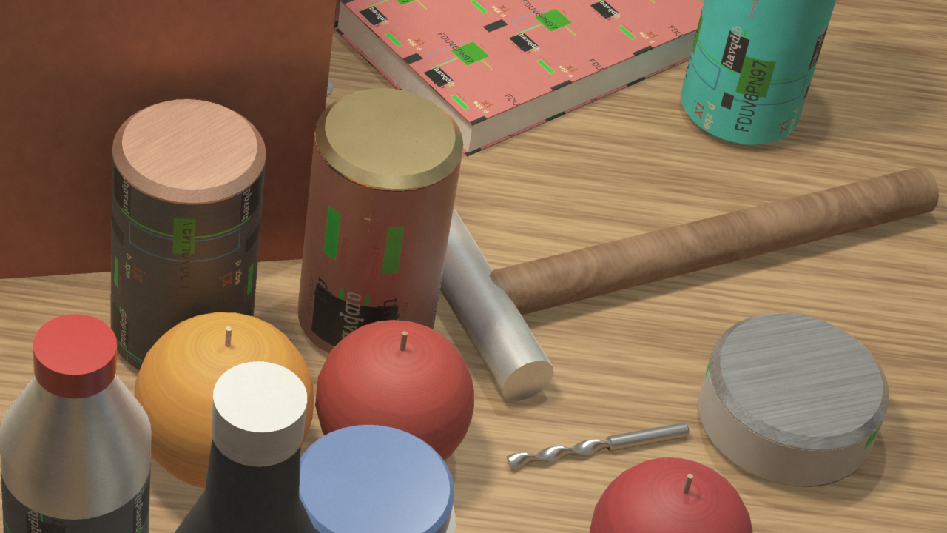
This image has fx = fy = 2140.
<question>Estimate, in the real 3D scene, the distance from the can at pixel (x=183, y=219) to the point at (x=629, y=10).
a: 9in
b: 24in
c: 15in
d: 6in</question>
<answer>c</answer>
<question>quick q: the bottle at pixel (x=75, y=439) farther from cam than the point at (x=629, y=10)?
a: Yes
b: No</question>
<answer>b</answer>
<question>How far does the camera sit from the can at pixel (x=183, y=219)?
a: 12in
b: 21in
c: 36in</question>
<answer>c</answer>
